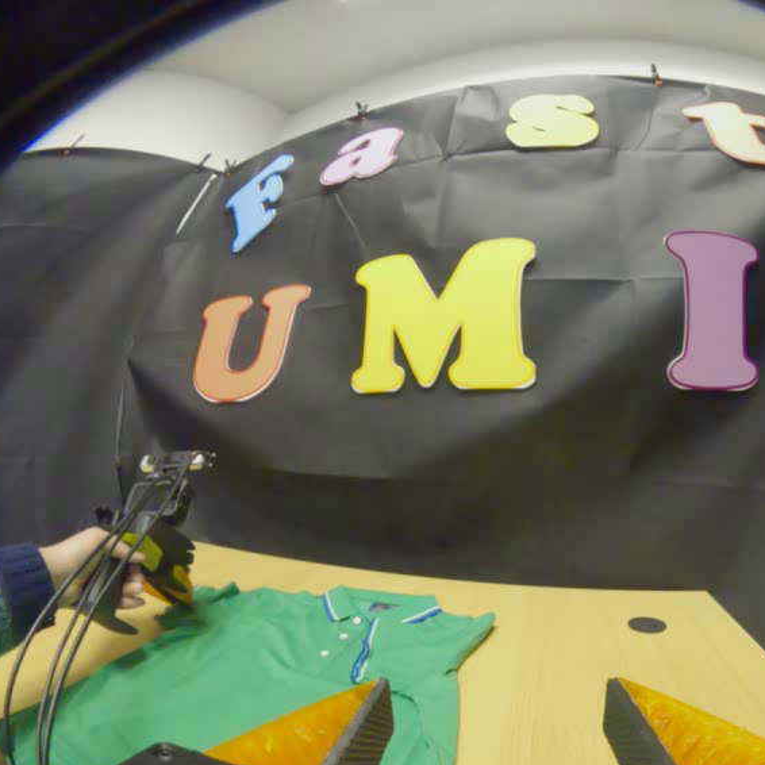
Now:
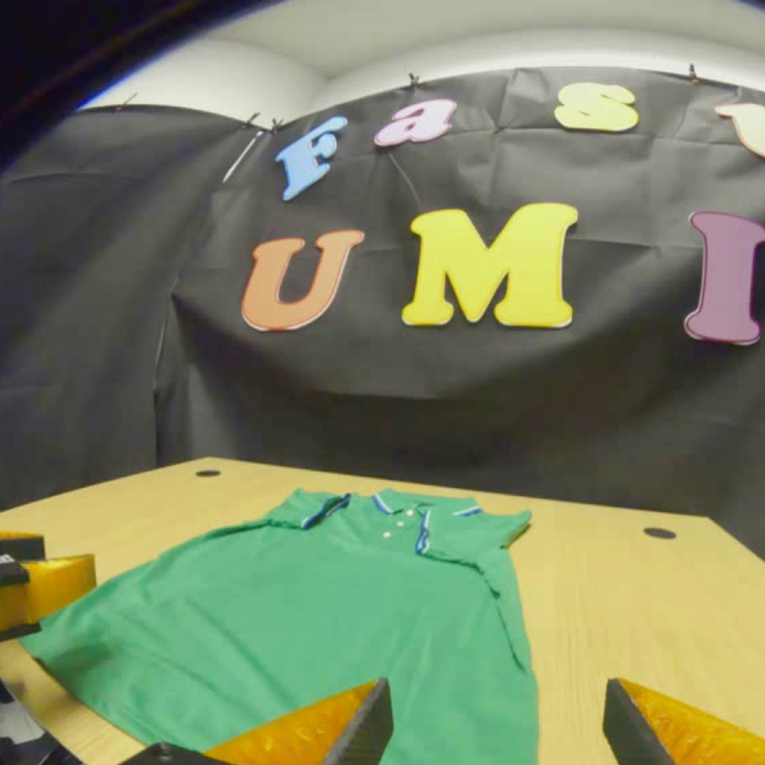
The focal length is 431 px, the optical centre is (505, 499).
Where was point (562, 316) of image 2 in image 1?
[525, 375]
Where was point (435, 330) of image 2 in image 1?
[387, 398]
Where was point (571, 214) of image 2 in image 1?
[527, 249]
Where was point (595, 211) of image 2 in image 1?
[557, 243]
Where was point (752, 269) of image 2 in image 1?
[742, 296]
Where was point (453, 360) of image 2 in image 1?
[408, 432]
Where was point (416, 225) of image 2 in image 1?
[361, 275]
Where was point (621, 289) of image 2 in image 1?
[590, 336]
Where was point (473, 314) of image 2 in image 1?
[426, 377]
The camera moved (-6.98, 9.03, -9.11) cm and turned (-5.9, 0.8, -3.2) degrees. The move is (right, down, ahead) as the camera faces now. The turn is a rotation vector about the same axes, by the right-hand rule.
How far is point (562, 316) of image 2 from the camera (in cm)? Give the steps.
Match in image 1: (525, 375)
Lens distortion: too large to triangulate
Estimated depth ≈ 72.5 cm
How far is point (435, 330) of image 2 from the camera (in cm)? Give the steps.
Match in image 1: (387, 398)
Lens distortion: too large to triangulate
Estimated depth ≈ 79.3 cm
